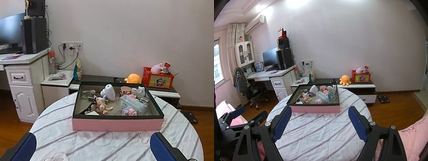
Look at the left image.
Query: the white figurine at pixel 109,92 how wide
[A] 3.4 cm
[B] 5.8 cm
Result: B
Query: depth of the rose-gold round jar at pixel 125,91
[A] 51.0 cm
[B] 33.5 cm
Result: A
Query: Estimate the distance from the camera to the white figurine at pixel 109,92.
[A] 116.0 cm
[B] 53.0 cm
Result: B
